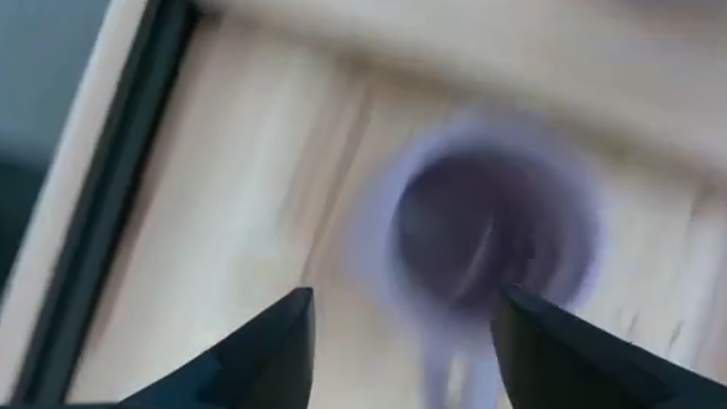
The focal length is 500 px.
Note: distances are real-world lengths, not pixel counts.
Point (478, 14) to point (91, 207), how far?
It comes to 19.0 centimeters.
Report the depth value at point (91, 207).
Maybe 22.3 centimeters.
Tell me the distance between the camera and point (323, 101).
It's roughly 24.5 centimeters from the lens.
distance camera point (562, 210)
25.6 centimeters.
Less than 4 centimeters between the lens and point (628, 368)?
no
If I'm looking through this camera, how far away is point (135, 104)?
That's 22.5 centimeters.
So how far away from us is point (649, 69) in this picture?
It's roughly 21.4 centimeters from the lens.
